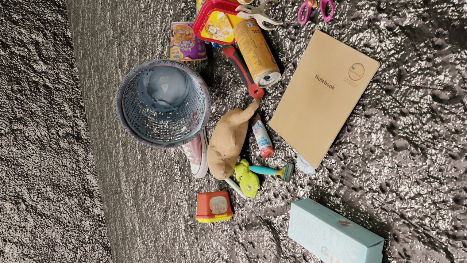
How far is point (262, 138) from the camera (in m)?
0.743
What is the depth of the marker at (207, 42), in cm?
91.7
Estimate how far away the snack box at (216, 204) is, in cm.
92.3
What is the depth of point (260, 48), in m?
0.686
